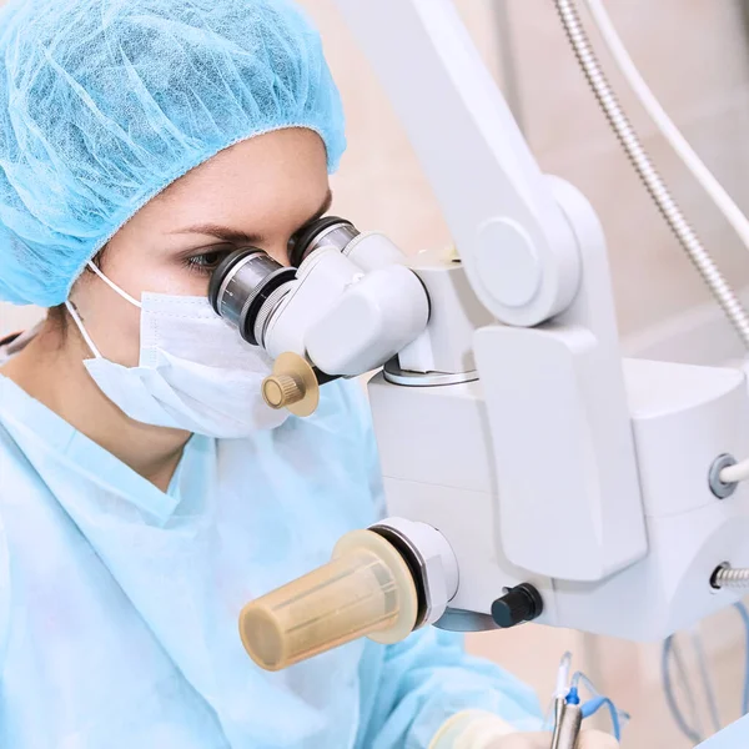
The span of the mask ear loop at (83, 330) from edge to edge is 0.5 cm.
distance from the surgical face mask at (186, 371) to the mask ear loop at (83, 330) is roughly 8.3 cm
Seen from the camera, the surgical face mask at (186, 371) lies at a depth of 110.4 cm.
